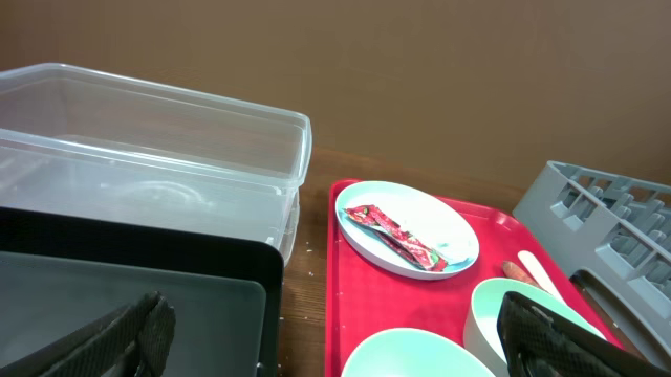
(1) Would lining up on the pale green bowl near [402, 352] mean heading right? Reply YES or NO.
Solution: YES
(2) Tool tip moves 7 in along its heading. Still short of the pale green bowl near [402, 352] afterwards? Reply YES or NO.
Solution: NO
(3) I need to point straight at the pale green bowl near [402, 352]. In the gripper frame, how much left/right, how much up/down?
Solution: 1.9 in right, 5.5 in down
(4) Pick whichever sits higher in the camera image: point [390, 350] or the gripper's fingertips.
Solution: the gripper's fingertips
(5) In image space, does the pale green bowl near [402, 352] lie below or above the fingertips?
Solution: below
